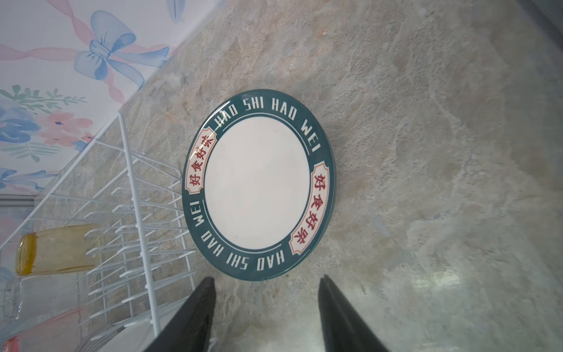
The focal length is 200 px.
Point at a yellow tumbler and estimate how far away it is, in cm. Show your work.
Position in the image: (55, 248)
Edges: (54, 228), (59, 273)
Size in the image = √((59 − 54)² + (273 − 228)²) = 45 px
Actual size ≈ 7.3 cm
Distance = focal length × actual size ÷ size in the image = 200 × 7.3 ÷ 45 = 32.4 cm
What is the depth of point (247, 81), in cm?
28.4
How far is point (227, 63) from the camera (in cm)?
30.7
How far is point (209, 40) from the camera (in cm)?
33.1
